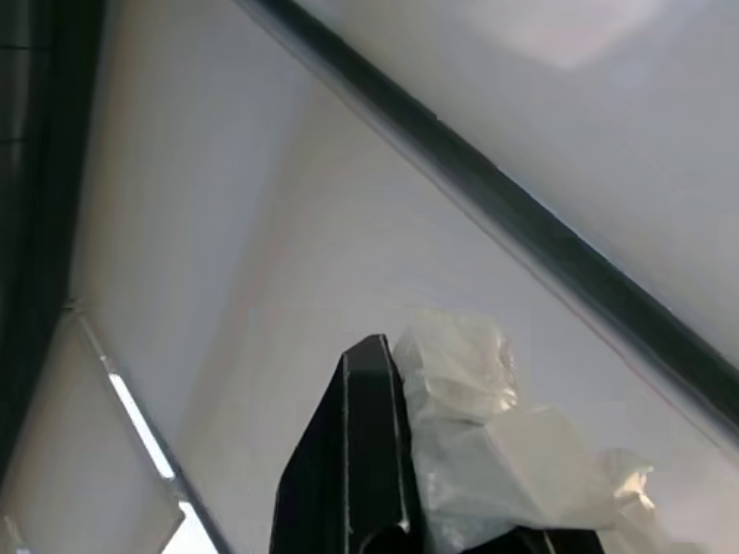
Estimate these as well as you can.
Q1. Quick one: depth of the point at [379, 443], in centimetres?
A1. Roughly 6.9 centimetres from the viewpoint.

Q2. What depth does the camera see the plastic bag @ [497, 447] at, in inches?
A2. 2.6 inches, roughly.

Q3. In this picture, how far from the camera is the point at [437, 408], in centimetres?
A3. It's 7.3 centimetres away.

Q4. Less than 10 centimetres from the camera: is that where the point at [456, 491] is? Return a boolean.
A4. True

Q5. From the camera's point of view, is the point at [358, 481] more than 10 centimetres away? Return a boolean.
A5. False

